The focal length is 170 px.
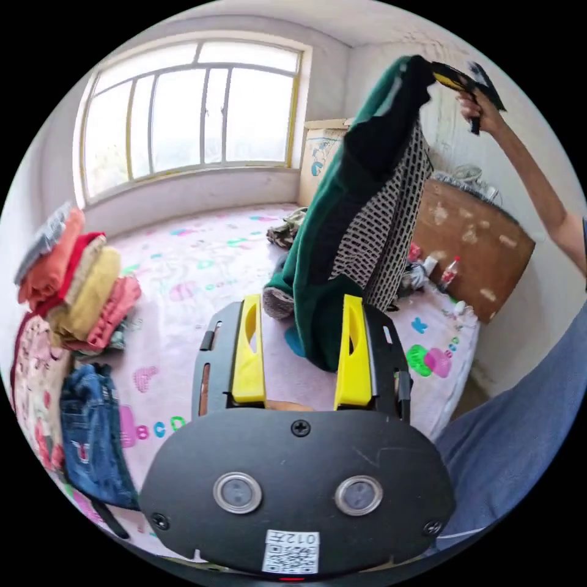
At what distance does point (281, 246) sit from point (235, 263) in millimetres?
310

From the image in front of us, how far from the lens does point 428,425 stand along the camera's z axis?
1.046 ft

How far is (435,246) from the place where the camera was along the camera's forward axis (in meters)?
0.863

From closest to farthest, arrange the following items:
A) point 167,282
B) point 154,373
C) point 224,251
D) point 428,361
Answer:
point 154,373 < point 428,361 < point 167,282 < point 224,251

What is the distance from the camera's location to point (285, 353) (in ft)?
1.558

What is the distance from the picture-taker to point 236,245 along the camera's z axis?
3.173ft

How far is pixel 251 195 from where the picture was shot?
5.445 ft

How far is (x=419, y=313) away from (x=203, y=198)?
6.601 ft

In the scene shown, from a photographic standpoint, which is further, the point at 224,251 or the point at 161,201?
the point at 161,201

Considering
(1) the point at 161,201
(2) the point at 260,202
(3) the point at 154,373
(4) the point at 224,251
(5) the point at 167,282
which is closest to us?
(3) the point at 154,373

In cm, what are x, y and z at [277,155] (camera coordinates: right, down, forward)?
(-23.9, -178.2, 168.5)

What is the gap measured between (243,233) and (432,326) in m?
1.235

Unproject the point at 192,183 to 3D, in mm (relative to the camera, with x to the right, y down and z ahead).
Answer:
(-1017, -1130, 1269)

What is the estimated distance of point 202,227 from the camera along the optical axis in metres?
1.182

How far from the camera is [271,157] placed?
1.678 meters

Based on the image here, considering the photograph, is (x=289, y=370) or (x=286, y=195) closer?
(x=289, y=370)

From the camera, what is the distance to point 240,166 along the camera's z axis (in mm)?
1528

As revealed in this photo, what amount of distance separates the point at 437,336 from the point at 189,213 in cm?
217.6

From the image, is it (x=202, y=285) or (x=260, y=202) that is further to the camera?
(x=260, y=202)

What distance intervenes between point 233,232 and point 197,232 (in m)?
0.291

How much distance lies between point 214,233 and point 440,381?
1476mm

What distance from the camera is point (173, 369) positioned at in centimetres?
38.1

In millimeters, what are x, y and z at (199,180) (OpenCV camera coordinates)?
(-956, -1158, 1289)
